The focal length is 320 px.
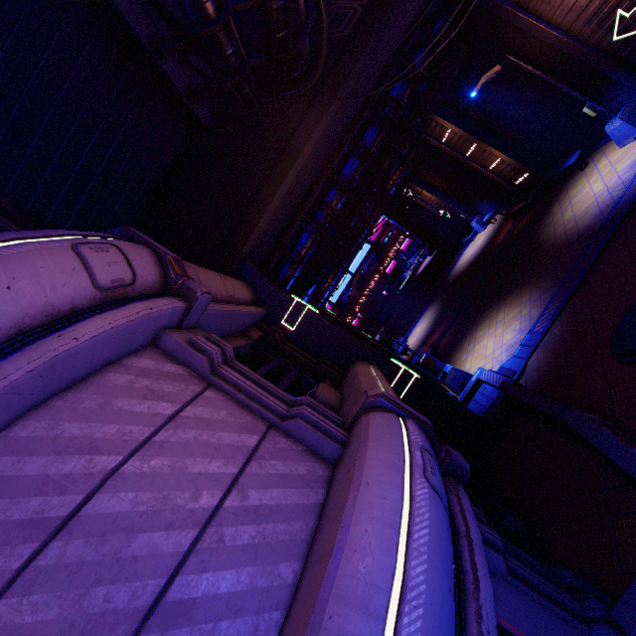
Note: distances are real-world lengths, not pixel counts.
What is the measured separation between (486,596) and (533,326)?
9.95 metres

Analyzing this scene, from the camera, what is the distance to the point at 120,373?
12.4ft

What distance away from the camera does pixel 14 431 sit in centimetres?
290

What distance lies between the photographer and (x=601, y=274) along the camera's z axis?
925cm

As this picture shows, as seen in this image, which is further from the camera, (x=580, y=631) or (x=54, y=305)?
(x=580, y=631)

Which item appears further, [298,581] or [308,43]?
[308,43]

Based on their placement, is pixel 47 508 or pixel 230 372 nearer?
pixel 47 508

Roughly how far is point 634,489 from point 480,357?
800cm

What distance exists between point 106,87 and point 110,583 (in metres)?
8.89

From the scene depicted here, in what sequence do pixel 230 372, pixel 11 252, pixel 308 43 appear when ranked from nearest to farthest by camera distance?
pixel 11 252, pixel 230 372, pixel 308 43

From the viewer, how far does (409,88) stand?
13031 millimetres

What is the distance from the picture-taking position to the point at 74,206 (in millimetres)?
7816

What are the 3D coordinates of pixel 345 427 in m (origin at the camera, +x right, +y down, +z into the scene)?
(0.41, 1.63, 4.71)

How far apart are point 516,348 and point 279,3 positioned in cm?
1191

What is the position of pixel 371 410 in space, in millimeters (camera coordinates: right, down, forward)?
(757, 1323, 4527)

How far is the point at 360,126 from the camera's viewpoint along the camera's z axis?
496 inches

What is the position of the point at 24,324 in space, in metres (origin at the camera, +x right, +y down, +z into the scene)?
(-2.80, 0.06, 3.03)

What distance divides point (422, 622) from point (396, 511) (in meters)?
0.74

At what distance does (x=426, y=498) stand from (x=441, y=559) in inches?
19.4

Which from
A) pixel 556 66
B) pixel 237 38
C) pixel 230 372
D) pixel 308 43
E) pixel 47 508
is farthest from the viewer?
pixel 556 66

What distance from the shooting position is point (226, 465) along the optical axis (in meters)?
3.49

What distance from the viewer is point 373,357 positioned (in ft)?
31.5

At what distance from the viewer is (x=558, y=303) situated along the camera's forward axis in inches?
401
